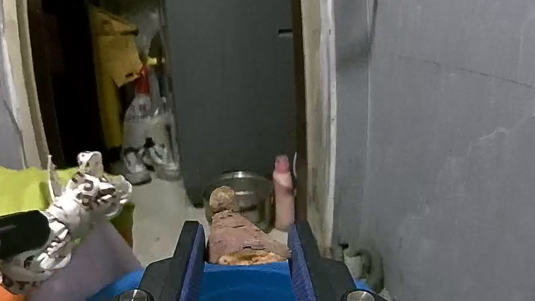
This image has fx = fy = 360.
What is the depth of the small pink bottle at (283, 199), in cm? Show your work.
Real size ~ 24.0 cm
Endpoints: (282, 155), (285, 230)
Size in the image = sqrt((285 - 282)**2 + (230 - 155)**2) = 75 px
Depth = focal length * real size / size in the image = 360 * 24.0 / 75 = 115.2 cm
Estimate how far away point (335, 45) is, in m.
0.792
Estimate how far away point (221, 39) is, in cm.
111.3
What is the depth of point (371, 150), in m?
0.846
